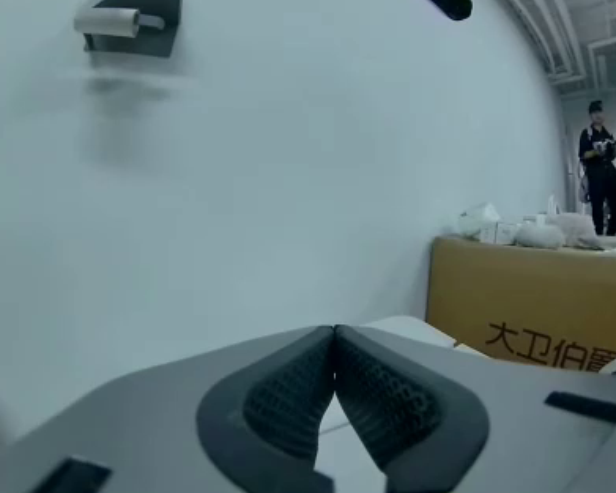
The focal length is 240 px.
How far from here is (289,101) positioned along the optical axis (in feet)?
1.480

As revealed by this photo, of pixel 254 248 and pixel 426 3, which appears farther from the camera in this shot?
pixel 426 3

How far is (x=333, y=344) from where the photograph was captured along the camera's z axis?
10.7 centimetres

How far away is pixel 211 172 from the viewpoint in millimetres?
425

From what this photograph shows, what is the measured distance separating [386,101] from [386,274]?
484 mm

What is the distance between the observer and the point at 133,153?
362 mm

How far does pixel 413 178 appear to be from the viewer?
0.629 m

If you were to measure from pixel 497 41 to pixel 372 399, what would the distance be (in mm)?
1689

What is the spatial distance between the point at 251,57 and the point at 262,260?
42.9 centimetres

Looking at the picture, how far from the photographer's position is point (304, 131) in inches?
18.85

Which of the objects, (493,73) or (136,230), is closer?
(136,230)

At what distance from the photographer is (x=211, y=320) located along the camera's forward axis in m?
0.471

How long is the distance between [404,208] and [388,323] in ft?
1.065

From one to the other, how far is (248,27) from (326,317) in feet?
2.275

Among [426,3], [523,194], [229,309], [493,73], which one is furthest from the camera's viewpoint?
[523,194]

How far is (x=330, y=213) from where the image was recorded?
53.9cm

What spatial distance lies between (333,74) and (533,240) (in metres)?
0.671

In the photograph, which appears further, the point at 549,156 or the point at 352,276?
the point at 549,156

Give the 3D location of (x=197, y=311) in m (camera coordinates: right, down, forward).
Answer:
(-0.218, 0.131, 0.458)

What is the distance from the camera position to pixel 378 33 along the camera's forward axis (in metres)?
0.498

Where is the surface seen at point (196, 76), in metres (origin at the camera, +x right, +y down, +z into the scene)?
(-0.226, -0.318, 0.372)

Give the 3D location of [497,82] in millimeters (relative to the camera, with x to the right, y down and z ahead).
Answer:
(929, -790, 784)

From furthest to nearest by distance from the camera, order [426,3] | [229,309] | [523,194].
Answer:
[523,194], [426,3], [229,309]
